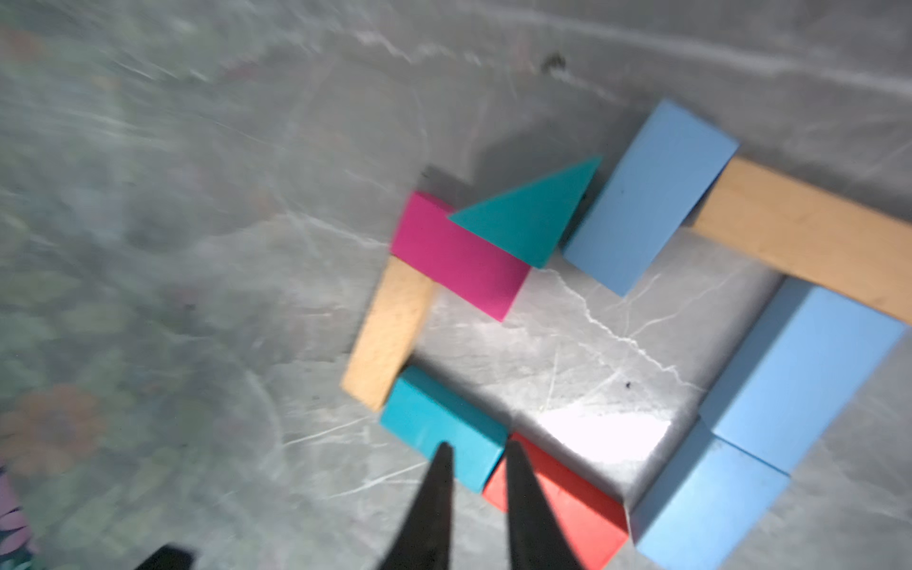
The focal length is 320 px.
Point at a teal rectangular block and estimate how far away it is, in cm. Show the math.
Position in the image: (429, 416)
Endpoints: (391, 392), (496, 464)
Size in pixels = sqrt((496 - 391)^2 + (464 - 392)^2) = 127 px
Real size: about 5.7 cm
Depth = focal length * real size / size in pixels = 320 * 5.7 / 127 = 14.4 cm
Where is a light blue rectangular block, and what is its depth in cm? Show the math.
Position in the image: (672, 163)
Endpoints: (612, 173), (681, 221)
Size in pixels = sqrt((681 - 612)^2 + (221 - 173)^2) = 84 px
Real size: about 2.8 cm
Depth = focal length * real size / size in pixels = 320 * 2.8 / 84 = 10.7 cm
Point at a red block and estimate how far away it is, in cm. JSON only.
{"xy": [590, 515], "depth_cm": 13.8}
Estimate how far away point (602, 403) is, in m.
0.144
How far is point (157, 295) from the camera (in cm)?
20.9
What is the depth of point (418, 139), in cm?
14.6
